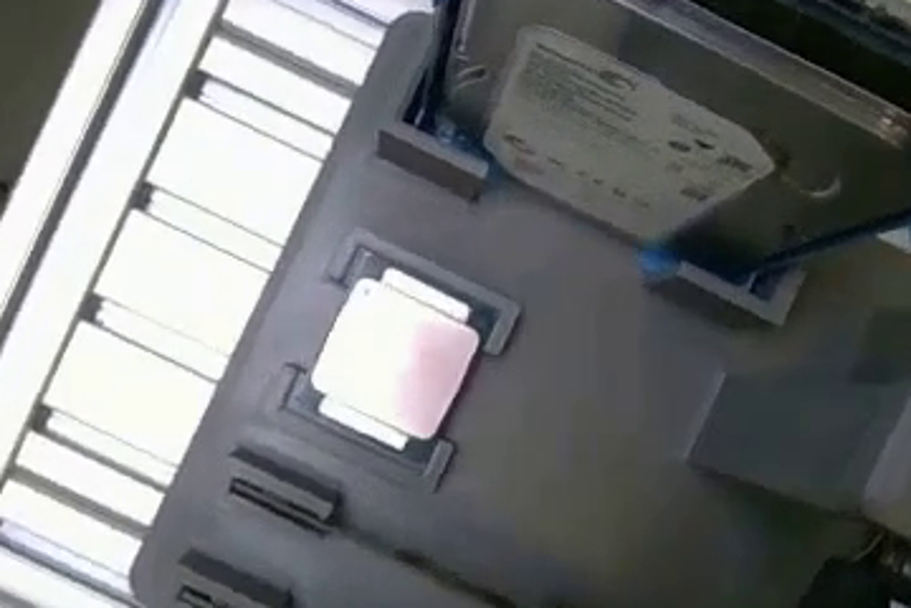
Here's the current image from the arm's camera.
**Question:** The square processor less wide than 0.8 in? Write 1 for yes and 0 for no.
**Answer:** 0

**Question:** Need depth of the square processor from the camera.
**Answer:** The square processor sits about 11.8 in away.

